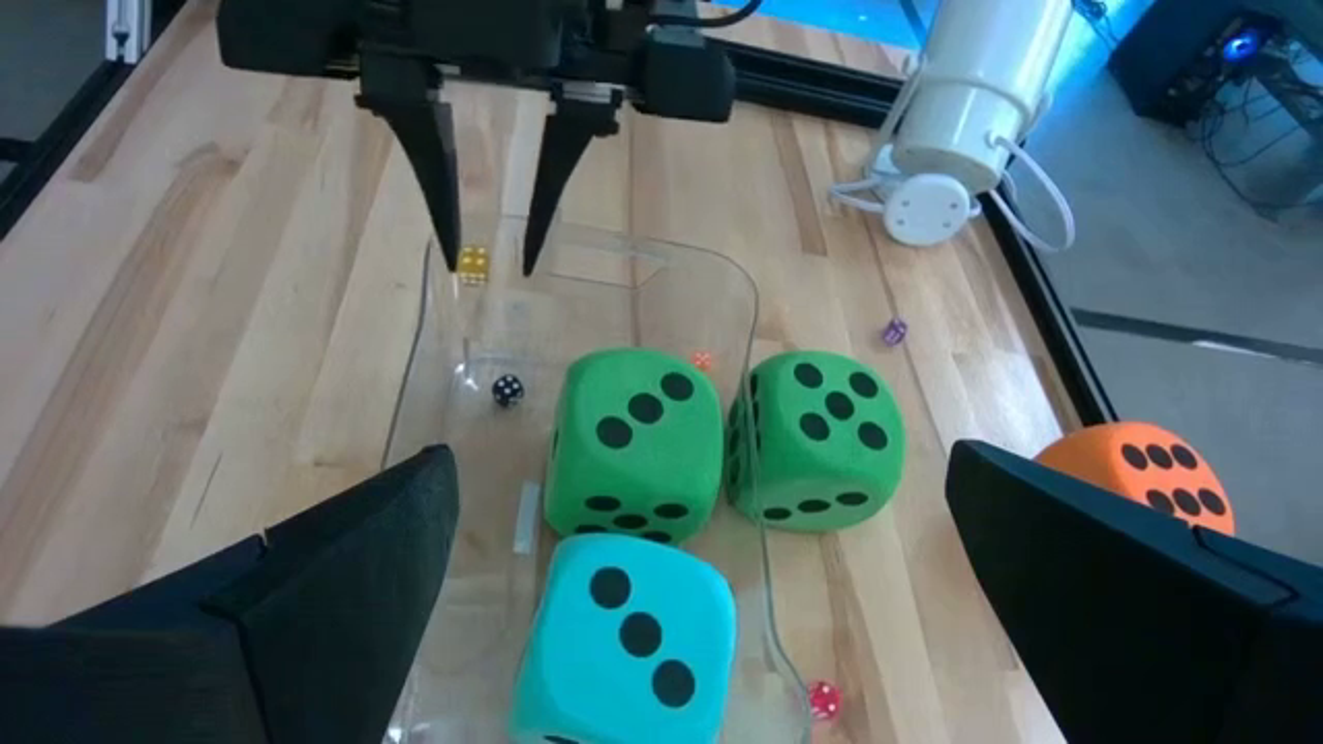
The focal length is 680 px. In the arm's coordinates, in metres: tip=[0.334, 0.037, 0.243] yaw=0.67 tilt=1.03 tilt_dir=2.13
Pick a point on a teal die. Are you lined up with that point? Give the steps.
Teal die: pixel (623, 683)
Spot straight below the gripper: (599, 710)
Offset right in the image ≈ 0.008 m
Offset up in the image ≈ 0.010 m
Image right, in the arm's axes = (cos(yaw), sin(yaw)) = (cos(0.67), sin(0.67)) = (0.784, 0.621)
Image up, in the arm's axes = (-sin(yaw), cos(yaw)) = (-0.621, 0.784)
Move = offset right × image right + offset up × image up = 0.008 × (0.784, 0.621) + 0.010 × (-0.621, 0.784) = (0.000, 0.013) m
Goal = tip + move = (0.334, 0.037) + (0.000, 0.013) = (0.334, 0.050) m
Length of the move = √(0.000² + 0.013²) = 0.013 m
Lined up (within 0.02 m)? 0.013 < 0.02, so yes
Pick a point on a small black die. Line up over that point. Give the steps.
Small black die: pixel (507, 389)
Spot straight below the gripper: (599, 710)
Offset right in the image ≈ -0.056 m
Offset up in the image ≈ 0.179 m
Image right, in the arm's axes = (cos(yaw), sin(yaw)) = (cos(0.67), sin(0.67)) = (0.784, 0.621)
Image up, in the arm's axes = (-sin(yaw), cos(yaw)) = (-0.621, 0.784)
Move = offset right × image right + offset up × image up = -0.056 × (0.784, 0.621) + 0.179 × (-0.621, 0.784) = (-0.155, 0.106) m
Goal = tip + move = (0.334, 0.037) + (-0.155, 0.106) = (0.179, 0.143) m
Length of the move = √((-0.155)² + 0.106²) = 0.188 m
Lined up to begin with (within 0.02 m)? 0.188 ≥ 0.02, so no
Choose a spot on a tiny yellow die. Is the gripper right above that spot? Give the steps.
Tiny yellow die: pixel (470, 269)
Spot straight below the gripper: (599, 710)
Offset right in the image ≈ -0.071 m
Offset up in the image ≈ 0.161 m
Image right, in the arm's axes = (cos(yaw), sin(yaw)) = (cos(0.67), sin(0.67)) = (0.784, 0.621)
Image up, in the arm's axes = (-sin(yaw), cos(yaw)) = (-0.621, 0.784)
Move = offset right × image right + offset up × image up = -0.071 × (0.784, 0.621) + 0.161 × (-0.621, 0.784) = (-0.156, 0.082) m
Goal = tip + move = (0.334, 0.037) + (-0.156, 0.082) = (0.178, 0.119) m
Length of the move = √((-0.156)² + 0.082²) = 0.176 m
Lined up (within 0.02 m)? 0.176 ≥ 0.02, so no
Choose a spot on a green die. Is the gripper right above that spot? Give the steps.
Green die: pixel (829, 432)
Spot straight below the gripper: (599, 710)
Offset right in the image ≈ 0.112 m
Offset up in the image ≈ 0.137 m
Image right, in the arm's axes = (cos(yaw), sin(yaw)) = (cos(0.67), sin(0.67)) = (0.784, 0.621)
Image up, in the arm's axes = (-sin(yaw), cos(yaw)) = (-0.621, 0.784)
Move = offset right × image right + offset up × image up = 0.112 × (0.784, 0.621) + 0.137 × (-0.621, 0.784) = (0.003, 0.177) m
Goal = tip + move = (0.334, 0.037) + (0.003, 0.177) = (0.337, 0.214) m
Length of the move = √(0.003² + 0.177²) = 0.177 m
Lined up (within 0.02 m)? 0.177 ≥ 0.02, so no
